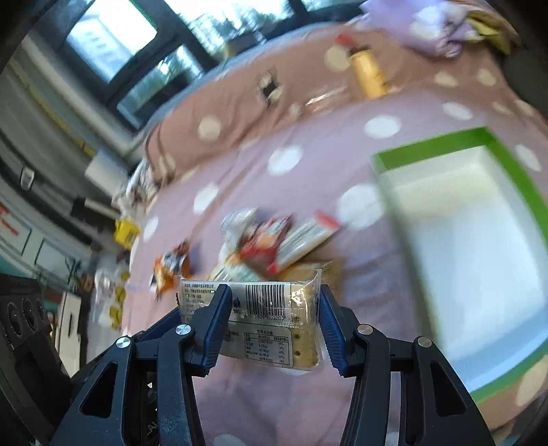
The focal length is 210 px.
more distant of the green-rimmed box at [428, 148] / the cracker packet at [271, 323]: the green-rimmed box
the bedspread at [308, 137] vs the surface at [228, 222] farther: the bedspread at [308, 137]
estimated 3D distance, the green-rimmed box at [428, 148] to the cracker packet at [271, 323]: 0.26 meters
